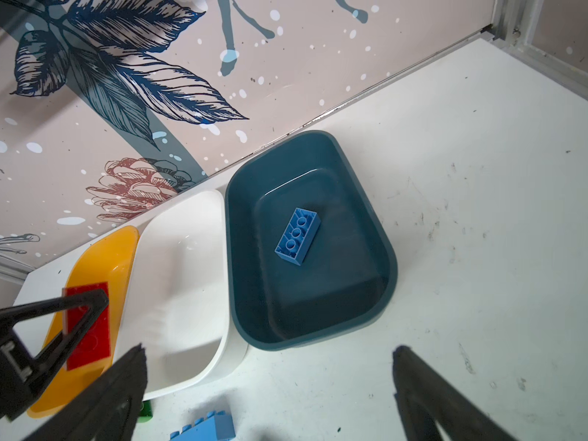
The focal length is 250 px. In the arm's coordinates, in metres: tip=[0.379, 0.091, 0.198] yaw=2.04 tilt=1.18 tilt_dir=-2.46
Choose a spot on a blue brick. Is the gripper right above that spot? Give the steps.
Blue brick: at (291, 250)
Where the gripper would land: (361, 394)
Gap right in the image ≈ -0.048 m
Gap up in the image ≈ 0.138 m
Image right, in the arm's axes = (cos(yaw), sin(yaw)) = (cos(2.04), sin(2.04)) = (-0.452, 0.892)
Image up, in the arm's axes = (-sin(yaw), cos(yaw)) = (-0.892, -0.452)
Move = gap right × image right + gap up × image up = -0.048 × (-0.452, 0.892) + 0.138 × (-0.892, -0.452) = (-0.101, -0.105) m
New position = tip + move = (0.379, 0.091) + (-0.101, -0.105) = (0.278, -0.014) m
Distance to move = √((-0.101)² + (-0.105)²) = 0.146 m
Lined up (within 0.02 m)? 0.146 ≥ 0.02, so no
